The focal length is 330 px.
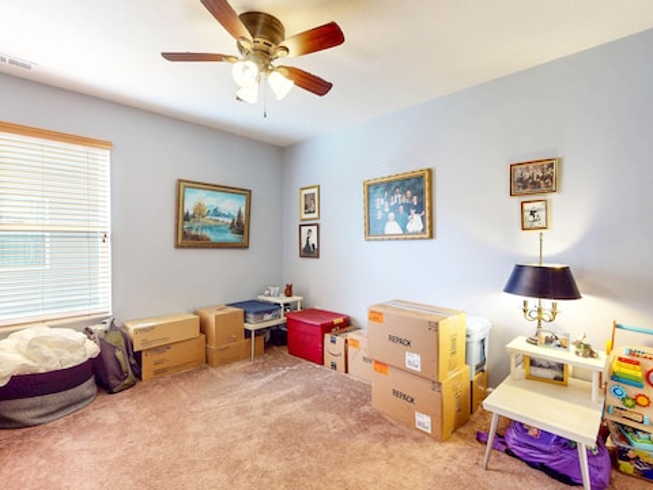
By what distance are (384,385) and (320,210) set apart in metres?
2.19

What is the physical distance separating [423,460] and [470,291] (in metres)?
1.36

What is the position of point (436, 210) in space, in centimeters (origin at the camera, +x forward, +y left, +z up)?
(296, -99, 32)

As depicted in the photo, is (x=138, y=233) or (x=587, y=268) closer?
(x=587, y=268)

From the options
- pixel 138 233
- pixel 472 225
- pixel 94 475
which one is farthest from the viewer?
pixel 138 233

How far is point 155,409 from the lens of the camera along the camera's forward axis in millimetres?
2460

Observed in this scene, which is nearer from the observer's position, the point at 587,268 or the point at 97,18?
the point at 97,18

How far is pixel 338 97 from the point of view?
289 cm

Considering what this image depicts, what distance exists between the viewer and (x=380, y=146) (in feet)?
11.0

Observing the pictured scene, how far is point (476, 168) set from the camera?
8.89ft

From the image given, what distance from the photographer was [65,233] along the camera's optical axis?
2843mm

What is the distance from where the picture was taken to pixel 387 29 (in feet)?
6.42

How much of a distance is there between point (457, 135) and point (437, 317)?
1.61 meters

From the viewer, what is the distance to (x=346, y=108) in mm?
3123

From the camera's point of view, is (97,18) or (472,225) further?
(472,225)

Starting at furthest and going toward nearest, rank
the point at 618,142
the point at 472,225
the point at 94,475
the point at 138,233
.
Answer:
the point at 138,233 → the point at 472,225 → the point at 618,142 → the point at 94,475

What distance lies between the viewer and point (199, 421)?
90.9 inches

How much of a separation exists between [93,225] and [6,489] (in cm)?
201

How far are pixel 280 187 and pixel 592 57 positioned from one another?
3331 mm

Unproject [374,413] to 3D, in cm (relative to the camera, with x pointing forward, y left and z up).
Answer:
(243, -36, -125)

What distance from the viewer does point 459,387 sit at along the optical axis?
7.33ft

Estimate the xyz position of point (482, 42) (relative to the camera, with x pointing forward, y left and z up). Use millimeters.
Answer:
(2097, -997, 1296)

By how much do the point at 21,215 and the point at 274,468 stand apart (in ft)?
8.96
